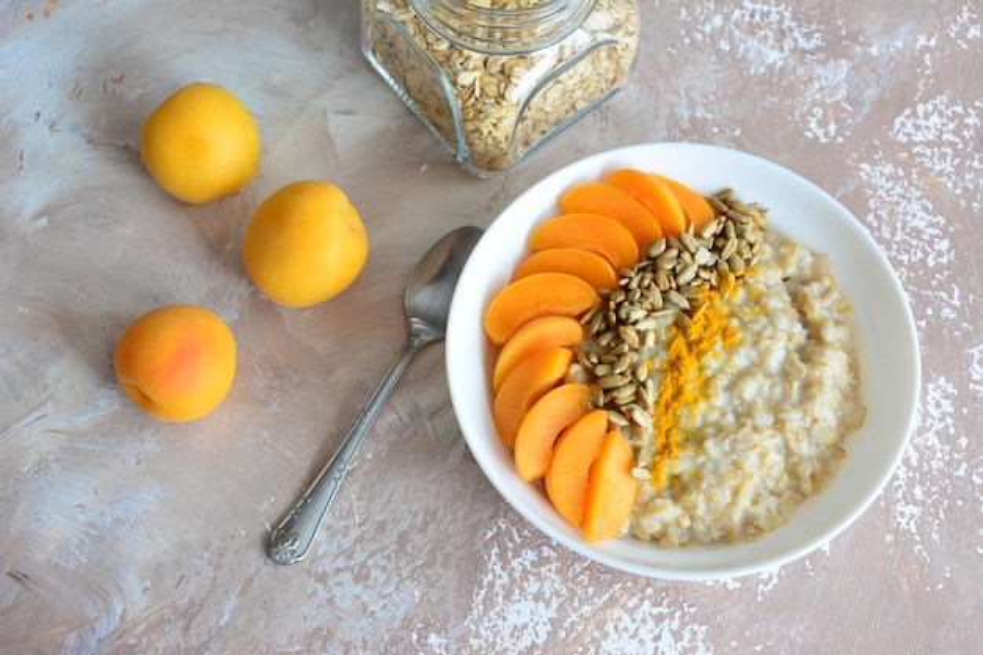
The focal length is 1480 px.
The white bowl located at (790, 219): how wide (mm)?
~186 mm

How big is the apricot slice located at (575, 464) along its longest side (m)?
~0.041 m

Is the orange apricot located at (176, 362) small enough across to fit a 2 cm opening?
no

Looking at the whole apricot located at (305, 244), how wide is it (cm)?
~4.8 cm

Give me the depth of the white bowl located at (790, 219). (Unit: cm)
~60.8 cm

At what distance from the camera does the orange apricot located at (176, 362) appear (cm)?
~57.7 cm

